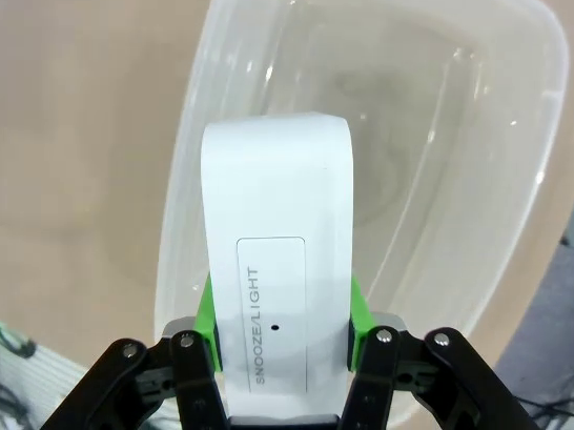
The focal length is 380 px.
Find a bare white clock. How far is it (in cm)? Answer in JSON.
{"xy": [279, 272], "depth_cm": 11.5}
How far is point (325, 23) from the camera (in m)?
0.28
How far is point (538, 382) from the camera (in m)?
1.36
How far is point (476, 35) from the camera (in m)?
0.24
